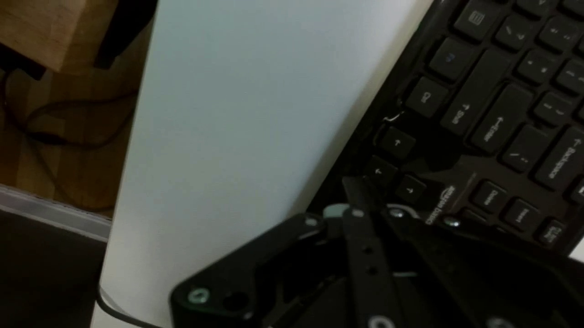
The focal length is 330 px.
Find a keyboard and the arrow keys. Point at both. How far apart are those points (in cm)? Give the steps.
Keyboard: pixel (490, 131), depth ≈ 18.1 cm
Arrow keys: pixel (395, 142), depth ≈ 19.0 cm
Difference across the image ≈ 4.9 cm
Depth difference = 19.0 - 18.1 = 0.9 cm
Straight-line distance = √(difference across the image² + depth difference²) = √(4.9² + 0.9²) = 5.0 cm
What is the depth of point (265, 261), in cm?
9.8
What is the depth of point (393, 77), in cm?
19.1
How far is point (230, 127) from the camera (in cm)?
21.6
